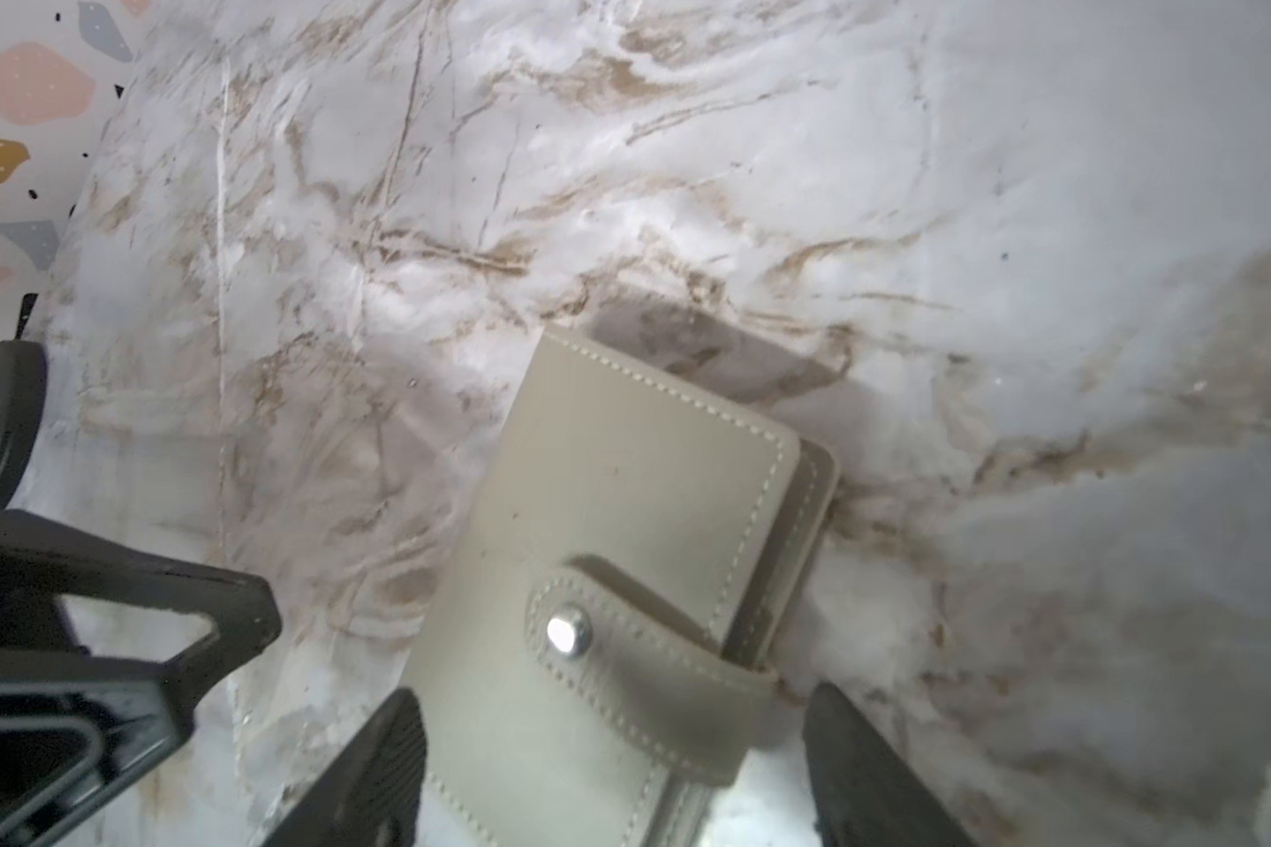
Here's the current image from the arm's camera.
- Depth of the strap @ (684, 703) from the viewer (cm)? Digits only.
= 10.7
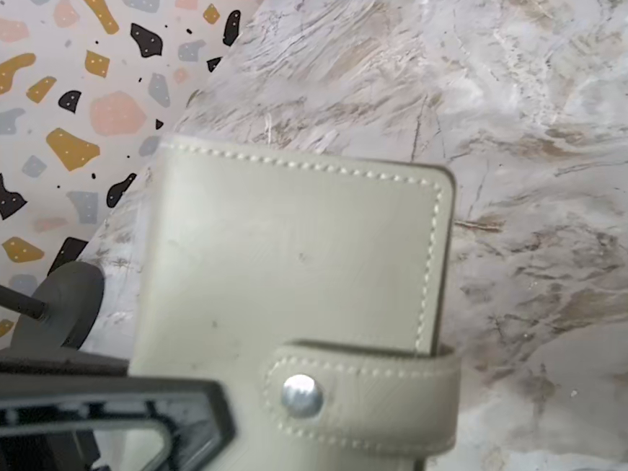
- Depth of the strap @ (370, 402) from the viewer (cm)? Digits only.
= 11.3
